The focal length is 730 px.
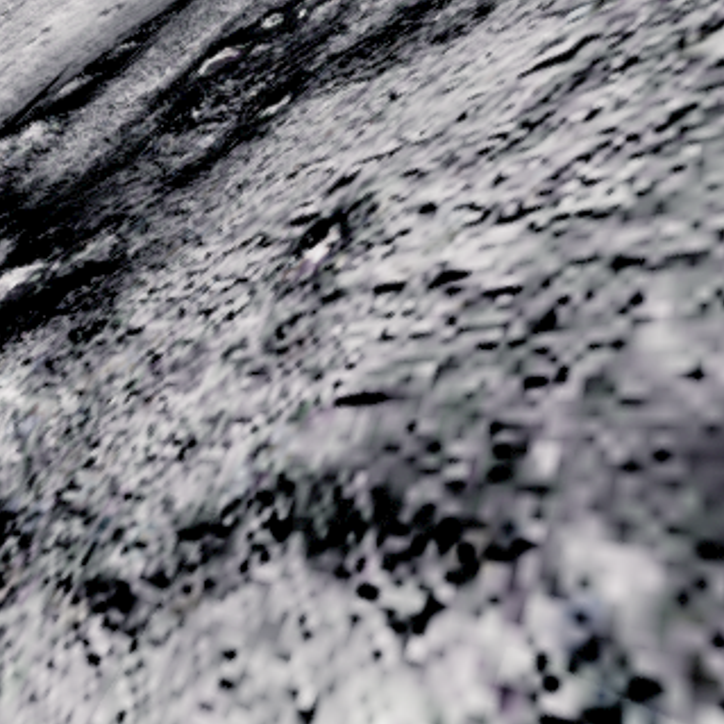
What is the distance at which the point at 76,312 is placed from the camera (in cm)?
200

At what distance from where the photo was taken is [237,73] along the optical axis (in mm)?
2731

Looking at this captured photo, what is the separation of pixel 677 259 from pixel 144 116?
2.93 m

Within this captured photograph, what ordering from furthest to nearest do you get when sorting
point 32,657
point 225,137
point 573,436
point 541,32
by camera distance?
point 225,137
point 541,32
point 32,657
point 573,436

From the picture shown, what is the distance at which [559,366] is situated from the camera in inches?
38.1

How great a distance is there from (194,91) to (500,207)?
207 cm

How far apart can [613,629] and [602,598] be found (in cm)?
3

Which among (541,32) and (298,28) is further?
(298,28)

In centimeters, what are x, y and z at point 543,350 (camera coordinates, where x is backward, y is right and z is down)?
(-100, 23, -2)

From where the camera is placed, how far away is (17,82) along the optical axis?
99.7ft

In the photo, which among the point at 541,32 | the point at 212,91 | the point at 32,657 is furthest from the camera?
the point at 212,91

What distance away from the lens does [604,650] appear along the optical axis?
76 centimetres

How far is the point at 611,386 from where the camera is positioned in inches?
35.8

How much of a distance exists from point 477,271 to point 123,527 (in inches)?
30.0

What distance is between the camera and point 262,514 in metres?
1.14

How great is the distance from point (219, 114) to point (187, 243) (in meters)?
0.87

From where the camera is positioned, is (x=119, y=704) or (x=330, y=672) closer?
(x=330, y=672)

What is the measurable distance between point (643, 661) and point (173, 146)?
2386mm

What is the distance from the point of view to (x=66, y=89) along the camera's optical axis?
5177 mm

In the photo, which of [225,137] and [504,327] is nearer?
[504,327]

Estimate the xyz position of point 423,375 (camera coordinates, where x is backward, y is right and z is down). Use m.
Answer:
(-1.10, 0.08, 0.01)

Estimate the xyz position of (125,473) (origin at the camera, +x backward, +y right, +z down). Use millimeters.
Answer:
(-1412, -464, 210)

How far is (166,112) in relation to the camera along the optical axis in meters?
2.95
